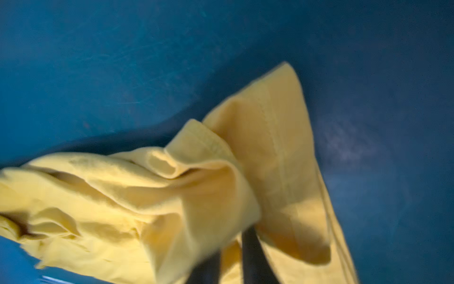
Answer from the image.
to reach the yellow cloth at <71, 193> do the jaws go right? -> no
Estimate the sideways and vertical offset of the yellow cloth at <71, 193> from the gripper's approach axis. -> 15.9 cm left and 3.8 cm down
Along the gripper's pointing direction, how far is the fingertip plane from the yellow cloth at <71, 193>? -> about 6.1 cm
